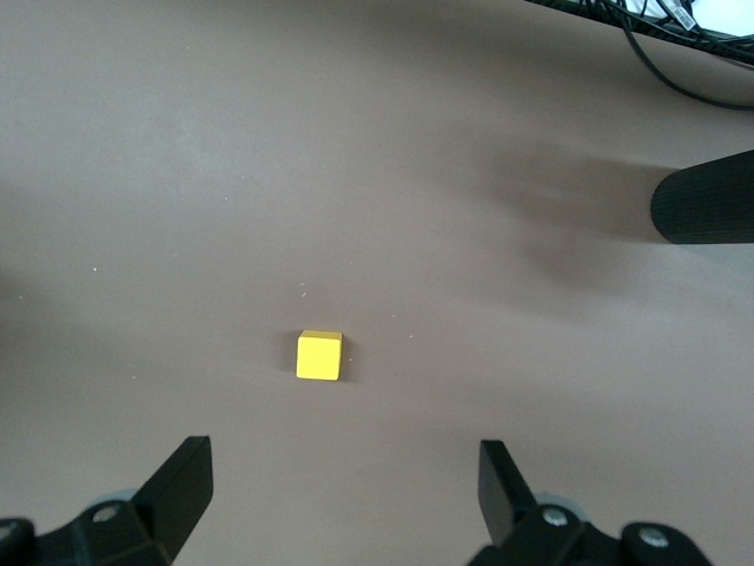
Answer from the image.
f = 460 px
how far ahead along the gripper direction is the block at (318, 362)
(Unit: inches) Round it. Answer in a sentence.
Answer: The approach-axis offset between the TCP and the block at (318, 362) is 15 inches.
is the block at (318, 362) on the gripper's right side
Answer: no
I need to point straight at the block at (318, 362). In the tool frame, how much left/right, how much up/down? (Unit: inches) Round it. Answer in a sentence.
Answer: The alignment correction needed for the block at (318, 362) in the end effector's frame is 2 inches left and 3 inches down.
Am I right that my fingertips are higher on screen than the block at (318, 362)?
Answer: No.
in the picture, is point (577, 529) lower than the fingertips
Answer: Yes.
